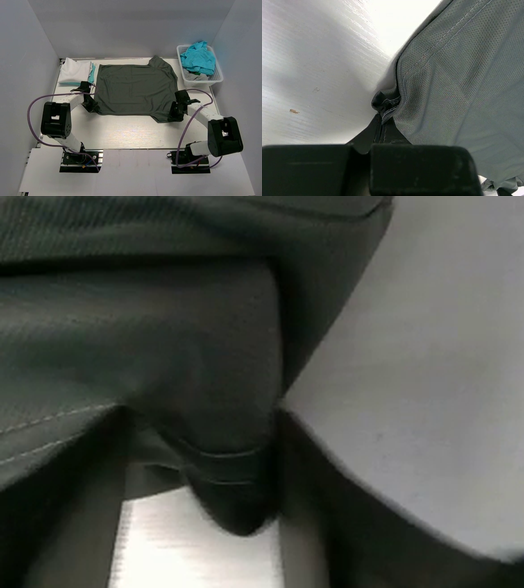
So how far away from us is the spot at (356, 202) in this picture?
0.108 m
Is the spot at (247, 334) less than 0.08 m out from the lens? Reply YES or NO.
NO
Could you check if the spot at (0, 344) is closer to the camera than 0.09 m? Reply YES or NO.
NO
